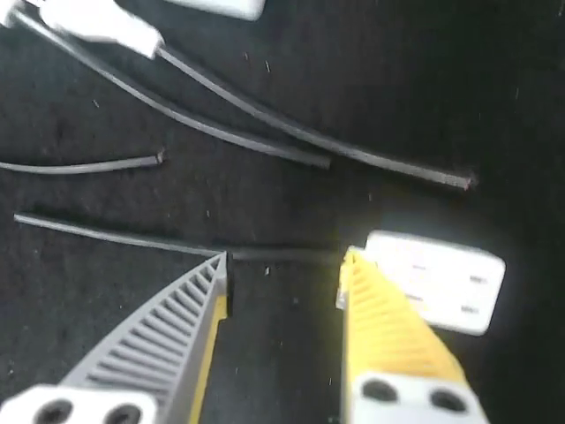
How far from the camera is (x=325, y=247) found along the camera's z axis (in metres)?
0.17

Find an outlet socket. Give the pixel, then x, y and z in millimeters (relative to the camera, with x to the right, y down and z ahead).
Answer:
[441, 281], at (63, 28, 149)

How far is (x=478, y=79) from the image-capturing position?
6.25 inches

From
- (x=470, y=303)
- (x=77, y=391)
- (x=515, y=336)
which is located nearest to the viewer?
(x=77, y=391)

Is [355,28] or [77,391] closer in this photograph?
[77,391]

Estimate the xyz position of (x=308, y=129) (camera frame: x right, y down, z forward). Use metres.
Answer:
(0.015, -0.031, 0.161)

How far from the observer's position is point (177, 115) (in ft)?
0.53

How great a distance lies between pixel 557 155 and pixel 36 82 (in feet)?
0.69

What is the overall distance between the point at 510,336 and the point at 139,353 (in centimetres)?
15.8

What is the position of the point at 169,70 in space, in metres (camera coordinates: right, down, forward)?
(-0.040, -0.053, 0.158)

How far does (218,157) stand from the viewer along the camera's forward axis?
0.16 m

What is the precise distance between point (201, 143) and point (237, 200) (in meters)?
0.03

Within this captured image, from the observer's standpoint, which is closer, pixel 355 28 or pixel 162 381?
pixel 162 381

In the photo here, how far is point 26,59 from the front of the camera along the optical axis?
160 mm

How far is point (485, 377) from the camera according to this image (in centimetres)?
17.4

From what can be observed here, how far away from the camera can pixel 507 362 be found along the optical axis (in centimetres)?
17.3

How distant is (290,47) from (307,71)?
1.2cm

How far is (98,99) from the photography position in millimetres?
161
